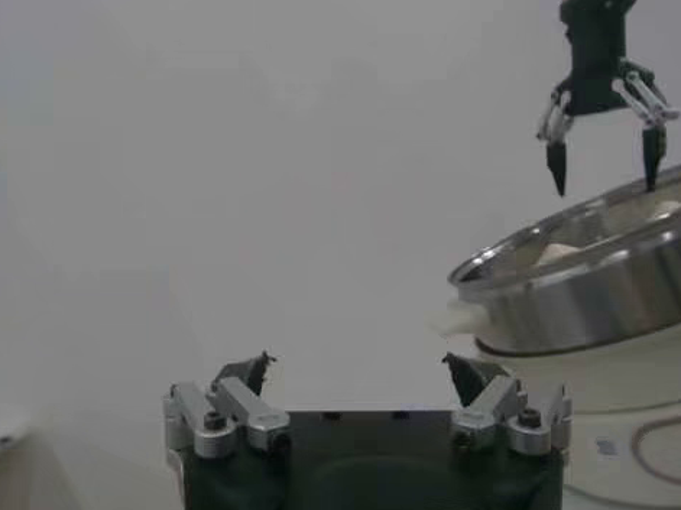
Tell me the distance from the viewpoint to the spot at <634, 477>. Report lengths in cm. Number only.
35.2
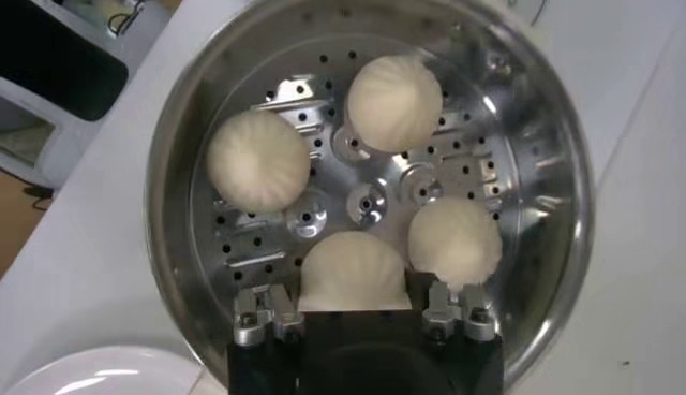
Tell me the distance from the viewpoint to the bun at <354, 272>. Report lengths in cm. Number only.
22.8
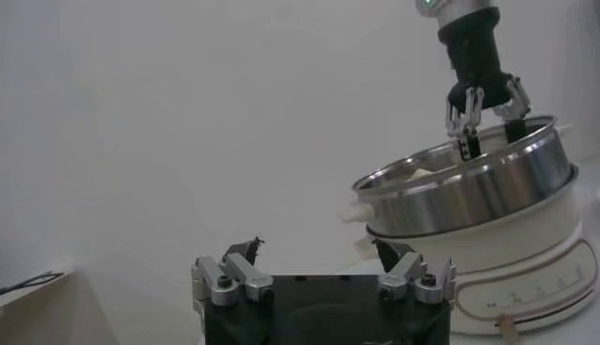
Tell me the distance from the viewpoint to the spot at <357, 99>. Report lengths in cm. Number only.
75.3
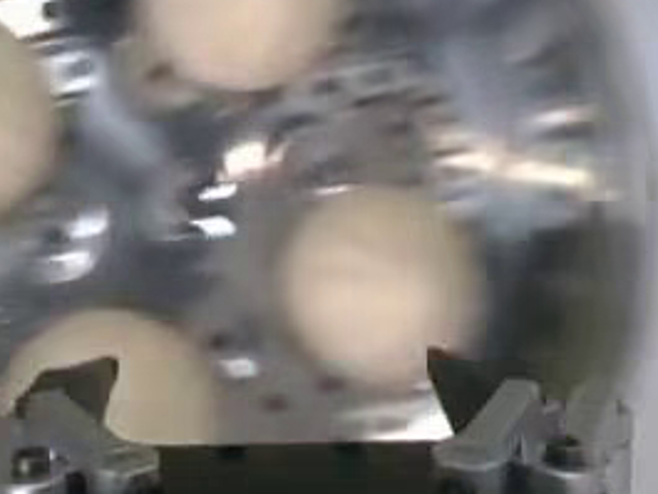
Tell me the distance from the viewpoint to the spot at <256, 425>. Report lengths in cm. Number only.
30.5
